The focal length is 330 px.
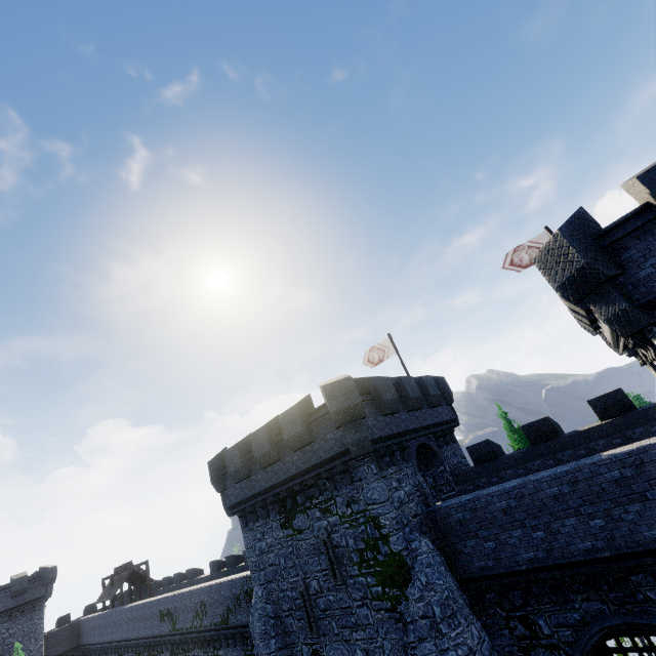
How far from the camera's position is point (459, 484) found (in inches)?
667

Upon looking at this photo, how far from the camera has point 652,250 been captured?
8.09 meters

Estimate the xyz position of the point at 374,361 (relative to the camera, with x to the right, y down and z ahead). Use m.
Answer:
(3.43, 2.45, 24.11)

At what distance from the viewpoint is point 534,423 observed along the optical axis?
615 inches

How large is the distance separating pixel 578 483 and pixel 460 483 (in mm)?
6692

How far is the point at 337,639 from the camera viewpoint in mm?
13312

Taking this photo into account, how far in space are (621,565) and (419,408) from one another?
9.02 metres

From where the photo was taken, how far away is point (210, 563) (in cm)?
3133

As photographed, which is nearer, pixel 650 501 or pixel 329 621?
pixel 650 501

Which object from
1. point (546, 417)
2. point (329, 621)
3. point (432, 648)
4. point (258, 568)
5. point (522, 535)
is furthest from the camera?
point (258, 568)

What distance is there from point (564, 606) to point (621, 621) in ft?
5.09

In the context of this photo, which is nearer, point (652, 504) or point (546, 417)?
point (652, 504)

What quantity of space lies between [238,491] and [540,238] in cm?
2157

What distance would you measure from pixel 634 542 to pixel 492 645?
22.5 ft

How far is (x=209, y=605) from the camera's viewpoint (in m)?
23.6

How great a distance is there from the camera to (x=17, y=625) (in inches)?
1443

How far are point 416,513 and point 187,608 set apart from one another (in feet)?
76.6

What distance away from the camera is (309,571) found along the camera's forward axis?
1466 cm

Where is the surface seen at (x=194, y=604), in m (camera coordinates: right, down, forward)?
(-10.14, 20.95, 24.88)

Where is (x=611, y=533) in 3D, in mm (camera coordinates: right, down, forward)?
(8978, 6510, 10391)

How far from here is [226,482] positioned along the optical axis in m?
18.7

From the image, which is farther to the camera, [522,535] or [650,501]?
[522,535]

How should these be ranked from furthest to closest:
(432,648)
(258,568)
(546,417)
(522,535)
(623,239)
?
(258,568), (546,417), (522,535), (432,648), (623,239)
